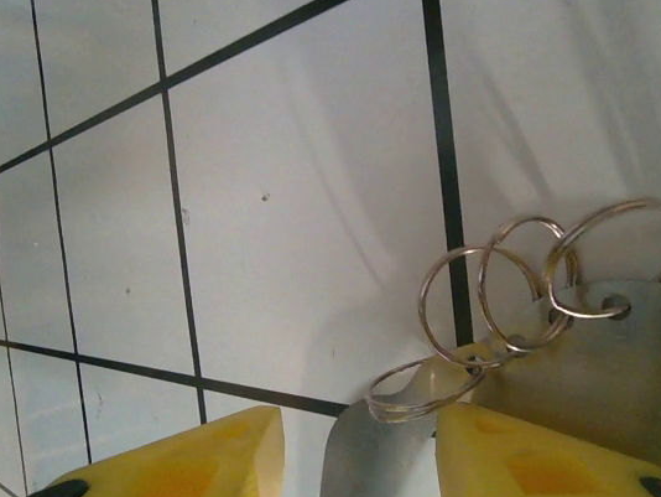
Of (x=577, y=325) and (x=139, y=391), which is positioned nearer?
(x=577, y=325)

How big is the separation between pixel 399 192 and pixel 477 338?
3.5 cm

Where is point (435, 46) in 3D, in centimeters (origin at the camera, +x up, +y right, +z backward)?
(4.1, 2.1, -9.9)

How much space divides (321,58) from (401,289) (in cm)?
5.9

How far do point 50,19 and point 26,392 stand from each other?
201 mm

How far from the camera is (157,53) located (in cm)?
16.5

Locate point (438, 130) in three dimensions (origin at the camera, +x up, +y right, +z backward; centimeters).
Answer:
(2.4, 2.2, -10.0)

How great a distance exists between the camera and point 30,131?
0.799 ft

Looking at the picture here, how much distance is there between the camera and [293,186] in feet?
0.42

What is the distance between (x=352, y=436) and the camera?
0.398 ft

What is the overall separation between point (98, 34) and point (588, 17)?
0.18 metres

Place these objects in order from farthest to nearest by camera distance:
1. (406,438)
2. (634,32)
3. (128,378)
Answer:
(128,378)
(406,438)
(634,32)

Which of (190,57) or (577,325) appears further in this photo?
(190,57)

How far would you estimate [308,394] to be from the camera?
132 millimetres

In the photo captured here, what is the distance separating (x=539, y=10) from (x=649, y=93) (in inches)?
0.96

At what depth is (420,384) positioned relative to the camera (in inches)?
4.17

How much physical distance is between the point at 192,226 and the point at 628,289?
0.412ft

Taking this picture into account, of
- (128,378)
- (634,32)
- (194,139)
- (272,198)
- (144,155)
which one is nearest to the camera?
(634,32)

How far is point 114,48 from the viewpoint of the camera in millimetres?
183

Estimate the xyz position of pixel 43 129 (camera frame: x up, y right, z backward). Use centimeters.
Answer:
(5.6, -13.5, -23.3)

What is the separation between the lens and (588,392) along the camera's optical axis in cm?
8.3

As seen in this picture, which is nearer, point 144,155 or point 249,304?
point 249,304

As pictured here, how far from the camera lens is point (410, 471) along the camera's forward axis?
0.369 feet
